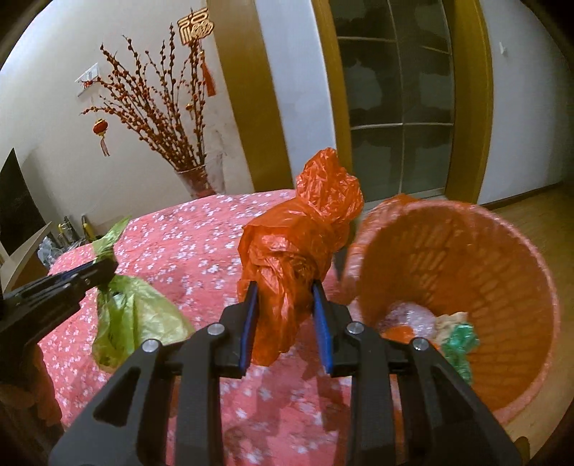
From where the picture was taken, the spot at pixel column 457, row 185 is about 118 centimeters away.
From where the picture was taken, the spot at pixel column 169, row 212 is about 36 centimeters away.
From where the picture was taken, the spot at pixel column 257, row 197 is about 36 centimeters away.
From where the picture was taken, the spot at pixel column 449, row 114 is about 98 centimeters away.
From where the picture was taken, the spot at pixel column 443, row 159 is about 119 centimeters away.
